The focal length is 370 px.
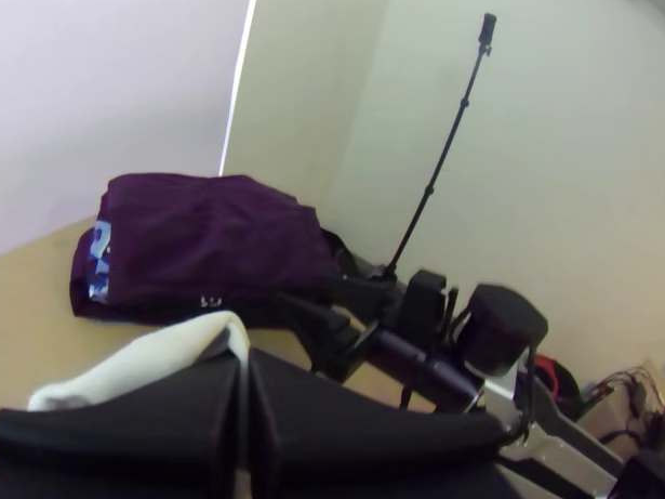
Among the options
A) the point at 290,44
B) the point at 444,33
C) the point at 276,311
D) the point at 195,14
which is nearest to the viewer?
the point at 276,311

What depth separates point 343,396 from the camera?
2.44 inches

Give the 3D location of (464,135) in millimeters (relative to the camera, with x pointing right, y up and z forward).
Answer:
(615, 501, 1563)

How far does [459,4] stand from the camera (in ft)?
4.400

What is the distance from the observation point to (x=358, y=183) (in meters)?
1.952

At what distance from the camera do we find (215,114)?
0.921 metres

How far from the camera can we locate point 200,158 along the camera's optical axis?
0.960m

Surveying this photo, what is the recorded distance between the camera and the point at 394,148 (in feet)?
5.850

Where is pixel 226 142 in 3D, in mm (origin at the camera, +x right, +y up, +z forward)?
(-299, 316, 1026)

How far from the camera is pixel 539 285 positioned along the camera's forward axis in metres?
1.608

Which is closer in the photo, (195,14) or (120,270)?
(120,270)

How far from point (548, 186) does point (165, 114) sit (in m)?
1.503

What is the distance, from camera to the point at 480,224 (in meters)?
1.672

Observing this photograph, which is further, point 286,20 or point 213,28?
point 286,20

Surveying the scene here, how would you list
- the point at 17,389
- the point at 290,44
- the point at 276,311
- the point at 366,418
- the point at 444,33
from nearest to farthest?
the point at 366,418, the point at 17,389, the point at 276,311, the point at 290,44, the point at 444,33

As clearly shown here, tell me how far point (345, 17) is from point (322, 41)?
0.178 metres

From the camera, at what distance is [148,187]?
44.2 cm

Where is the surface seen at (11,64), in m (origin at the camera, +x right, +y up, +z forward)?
(-0.485, 0.313, 0.373)

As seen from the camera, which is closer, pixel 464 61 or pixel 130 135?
pixel 130 135

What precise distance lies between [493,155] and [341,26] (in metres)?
0.836

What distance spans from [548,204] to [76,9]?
68.65 inches

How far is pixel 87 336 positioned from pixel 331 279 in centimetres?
31.8

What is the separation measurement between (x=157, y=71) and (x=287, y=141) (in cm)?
69.2
